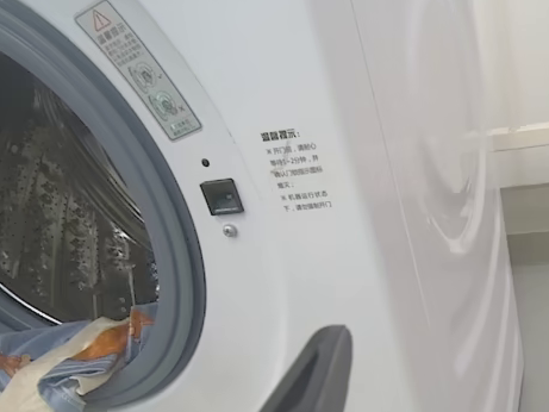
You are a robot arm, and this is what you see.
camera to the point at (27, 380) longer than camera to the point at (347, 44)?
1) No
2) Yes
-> 2
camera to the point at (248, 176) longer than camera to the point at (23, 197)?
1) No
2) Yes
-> 1
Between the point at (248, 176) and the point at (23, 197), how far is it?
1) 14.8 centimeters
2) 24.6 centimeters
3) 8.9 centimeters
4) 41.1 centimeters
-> 4
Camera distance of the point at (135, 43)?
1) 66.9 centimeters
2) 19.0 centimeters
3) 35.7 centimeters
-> 3
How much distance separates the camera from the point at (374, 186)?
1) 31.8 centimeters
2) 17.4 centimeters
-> 1
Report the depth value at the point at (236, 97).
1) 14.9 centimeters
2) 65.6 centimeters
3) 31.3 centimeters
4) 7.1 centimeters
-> 3
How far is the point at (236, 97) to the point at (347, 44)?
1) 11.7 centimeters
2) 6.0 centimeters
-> 2
